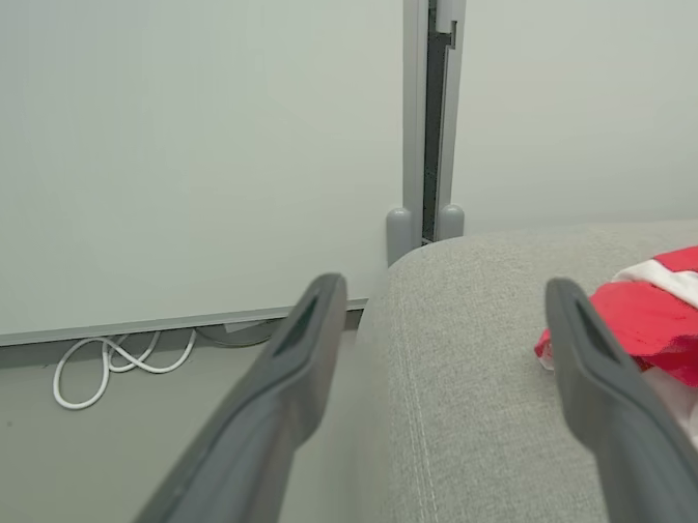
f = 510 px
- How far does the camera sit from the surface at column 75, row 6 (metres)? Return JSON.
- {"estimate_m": 0.600}
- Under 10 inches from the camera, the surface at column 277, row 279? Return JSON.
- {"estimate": false}
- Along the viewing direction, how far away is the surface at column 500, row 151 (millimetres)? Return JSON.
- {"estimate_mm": 708}
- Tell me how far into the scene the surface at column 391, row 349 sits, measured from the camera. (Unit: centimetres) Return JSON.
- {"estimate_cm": 37.5}
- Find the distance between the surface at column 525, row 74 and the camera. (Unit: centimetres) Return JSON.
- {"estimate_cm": 64.6}
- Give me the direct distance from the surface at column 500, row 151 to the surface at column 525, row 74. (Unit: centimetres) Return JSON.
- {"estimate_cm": 11.2}
